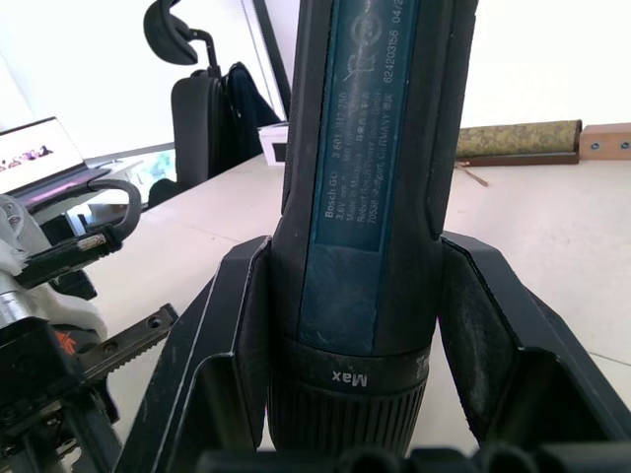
Comparing how far the spot at (x=523, y=304) and the spot at (x=542, y=150) are from the camera, the nearer is the spot at (x=523, y=304).
From where the picture was taken, the spot at (x=461, y=355) is about 2.9 in away.
The photo places the spot at (x=232, y=404) at a depth of 2.4 in.
